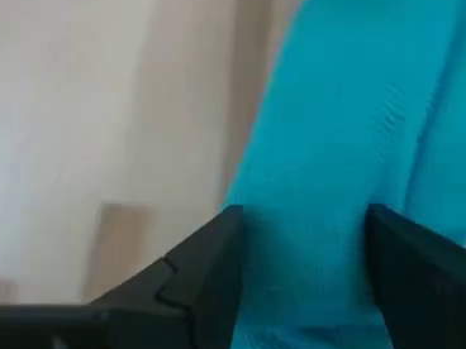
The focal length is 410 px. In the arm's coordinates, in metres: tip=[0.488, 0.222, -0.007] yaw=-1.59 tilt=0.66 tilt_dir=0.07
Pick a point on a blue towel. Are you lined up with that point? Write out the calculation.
Blue towel: pixel (394, 124)
Going straight down, the gripper lands at: (303, 219)
Error right in the picture ≈ 0.027 m
Error up in the picture ≈ 0.027 m
Picture right, in the arm's axes = (cos(yaw), sin(yaw)) = (cos(-1.59), sin(-1.59)) = (-0.019, -1.000)
Picture up, in the arm's axes = (-sin(yaw), cos(yaw)) = (1.000, -0.019)
Move = error right * picture right + error up * picture up = 0.027 * (-0.019, -1.000) + 0.027 * (1.000, -0.019) = (0.026, -0.028) m
Goal = tip + move = (0.488, 0.222) + (0.026, -0.028) = (0.514, 0.194) m
Length of the move = sqrt(0.026^2 + (-0.028)^2) = 0.038 m
Lined up (within 0.02 m)? 0.038 >= 0.02, so no
